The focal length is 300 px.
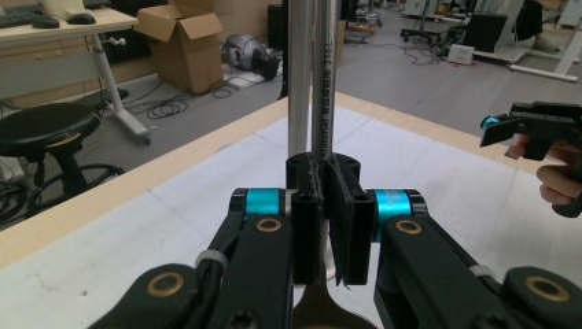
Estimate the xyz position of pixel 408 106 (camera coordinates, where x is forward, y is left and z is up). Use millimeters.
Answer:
(2123, -836, 417)

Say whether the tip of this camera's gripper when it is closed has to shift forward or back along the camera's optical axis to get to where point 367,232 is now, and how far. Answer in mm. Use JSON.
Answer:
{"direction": "back", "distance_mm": 36}

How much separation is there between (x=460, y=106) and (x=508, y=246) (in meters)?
2.111

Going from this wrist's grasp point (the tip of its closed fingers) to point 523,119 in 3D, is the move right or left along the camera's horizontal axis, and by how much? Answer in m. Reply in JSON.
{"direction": "right", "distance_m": 0.215}

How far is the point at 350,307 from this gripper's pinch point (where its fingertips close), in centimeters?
21.4

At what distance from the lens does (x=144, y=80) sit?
7.826 ft

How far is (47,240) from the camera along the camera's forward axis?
345mm

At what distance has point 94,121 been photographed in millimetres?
987

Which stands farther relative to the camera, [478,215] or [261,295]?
[478,215]

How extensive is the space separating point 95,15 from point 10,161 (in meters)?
0.765

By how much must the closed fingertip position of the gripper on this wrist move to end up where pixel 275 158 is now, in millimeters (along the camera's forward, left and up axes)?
(358, 35, 17)

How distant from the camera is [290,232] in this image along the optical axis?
68mm

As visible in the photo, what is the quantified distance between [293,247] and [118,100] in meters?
2.024

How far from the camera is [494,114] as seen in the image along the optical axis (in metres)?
2.044

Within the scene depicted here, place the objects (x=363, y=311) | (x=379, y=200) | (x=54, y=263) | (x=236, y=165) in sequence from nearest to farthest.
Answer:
(x=379, y=200) → (x=363, y=311) → (x=54, y=263) → (x=236, y=165)

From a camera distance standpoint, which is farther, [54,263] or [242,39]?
[242,39]

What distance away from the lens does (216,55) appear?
7.024ft

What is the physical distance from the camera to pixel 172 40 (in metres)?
1.969

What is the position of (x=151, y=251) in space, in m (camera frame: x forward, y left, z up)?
(0.325, 0.153, -0.096)

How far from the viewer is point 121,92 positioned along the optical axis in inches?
82.12

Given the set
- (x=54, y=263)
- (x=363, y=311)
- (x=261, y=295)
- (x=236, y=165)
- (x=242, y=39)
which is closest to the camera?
(x=261, y=295)

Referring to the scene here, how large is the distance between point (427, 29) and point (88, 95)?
12.711 feet

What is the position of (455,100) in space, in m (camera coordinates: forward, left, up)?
(2.212, -1.223, 0.477)

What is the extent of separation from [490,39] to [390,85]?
1.311 m

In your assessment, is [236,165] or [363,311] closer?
[363,311]

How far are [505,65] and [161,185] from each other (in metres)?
3.544

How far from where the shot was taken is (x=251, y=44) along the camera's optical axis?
239.5 centimetres
